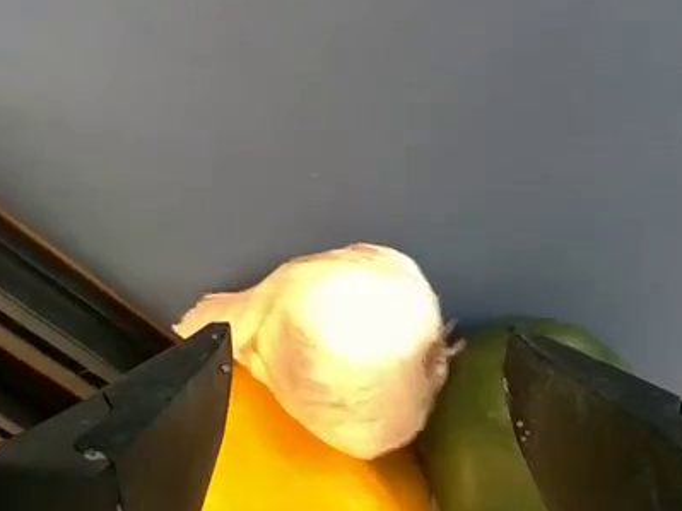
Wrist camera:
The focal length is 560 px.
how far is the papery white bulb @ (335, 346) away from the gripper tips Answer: 0.5cm
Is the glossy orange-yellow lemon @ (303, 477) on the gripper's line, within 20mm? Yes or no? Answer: No
